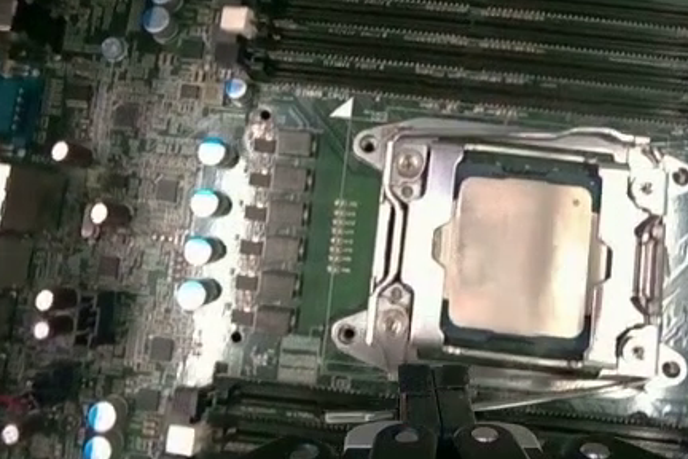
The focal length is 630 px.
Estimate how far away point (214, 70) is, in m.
0.194
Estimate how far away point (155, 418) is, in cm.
18.0
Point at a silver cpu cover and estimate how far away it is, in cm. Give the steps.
Location: (519, 258)
Opposite edges: (376, 243), (665, 257)
Apparent size = √((665 − 376)² + (257 − 243)²) = 289 px
Physical size ≈ 8.3 cm
Depth = focal length × physical size ÷ apparent size = 630 × 8.3 ÷ 289 = 18.1 cm
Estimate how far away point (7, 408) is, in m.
0.174
